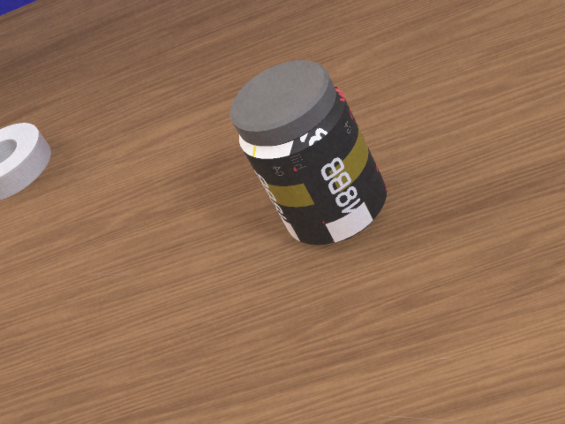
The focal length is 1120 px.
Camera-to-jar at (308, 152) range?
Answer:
Approximately 615 millimeters
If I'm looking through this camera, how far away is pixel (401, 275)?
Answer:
Approximately 624 millimeters
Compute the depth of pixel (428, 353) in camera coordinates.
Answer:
Approximately 575 millimeters
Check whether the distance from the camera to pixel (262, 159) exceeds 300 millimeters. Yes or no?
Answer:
Yes
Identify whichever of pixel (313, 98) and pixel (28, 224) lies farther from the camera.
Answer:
Pixel (28, 224)
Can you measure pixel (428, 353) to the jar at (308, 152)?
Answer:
Approximately 128 millimeters
